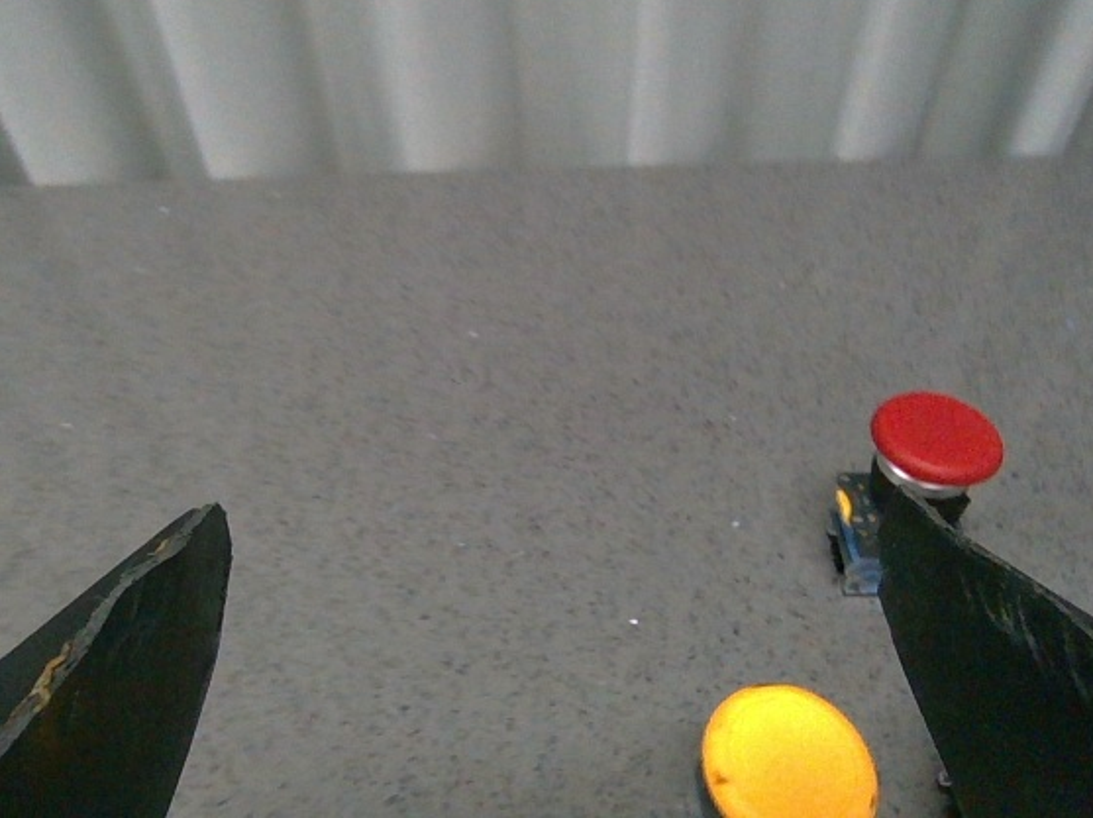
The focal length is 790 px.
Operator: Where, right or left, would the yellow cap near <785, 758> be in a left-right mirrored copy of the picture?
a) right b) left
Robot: b)
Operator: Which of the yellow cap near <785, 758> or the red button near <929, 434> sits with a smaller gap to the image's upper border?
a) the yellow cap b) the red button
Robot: b)
